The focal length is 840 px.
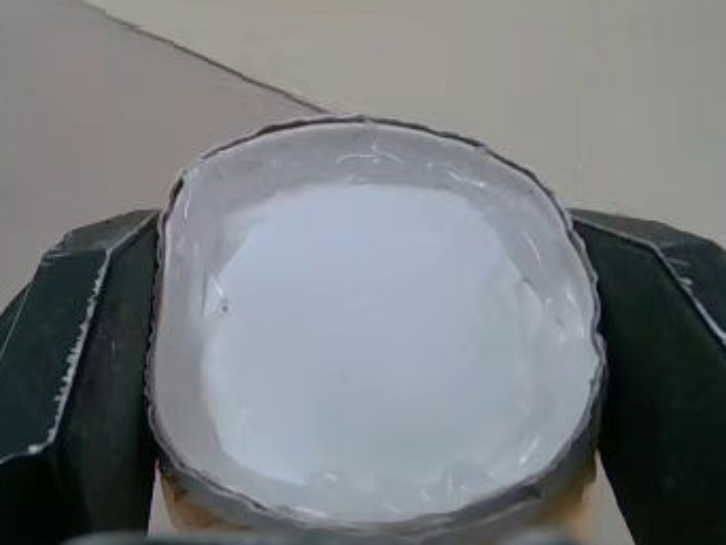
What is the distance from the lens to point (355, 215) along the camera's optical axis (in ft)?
0.324

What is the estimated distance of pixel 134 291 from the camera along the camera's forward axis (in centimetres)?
8.3

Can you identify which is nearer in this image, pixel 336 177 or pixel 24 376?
pixel 24 376

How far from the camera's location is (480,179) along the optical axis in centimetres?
10.1

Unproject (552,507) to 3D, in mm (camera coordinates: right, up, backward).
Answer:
(17, -21, -79)

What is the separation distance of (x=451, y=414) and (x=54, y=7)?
15.01 inches

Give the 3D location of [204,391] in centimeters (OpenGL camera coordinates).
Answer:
(-1.6, -1.2, -8.4)

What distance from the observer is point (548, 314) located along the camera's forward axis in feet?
0.288

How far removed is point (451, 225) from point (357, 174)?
1.4 cm

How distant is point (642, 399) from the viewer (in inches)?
3.16

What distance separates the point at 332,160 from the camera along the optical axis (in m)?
0.106

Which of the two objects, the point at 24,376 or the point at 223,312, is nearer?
the point at 24,376

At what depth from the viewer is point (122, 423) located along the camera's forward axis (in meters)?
0.072

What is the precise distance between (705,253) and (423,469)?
33 millimetres

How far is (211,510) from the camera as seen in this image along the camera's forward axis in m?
0.078

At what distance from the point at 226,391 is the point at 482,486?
26 millimetres

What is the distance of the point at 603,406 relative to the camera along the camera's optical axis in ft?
0.287

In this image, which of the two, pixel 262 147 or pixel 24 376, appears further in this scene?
pixel 262 147

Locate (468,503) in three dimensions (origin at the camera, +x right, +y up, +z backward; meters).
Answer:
(0.009, -0.020, -0.074)

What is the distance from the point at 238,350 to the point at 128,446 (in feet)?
0.056
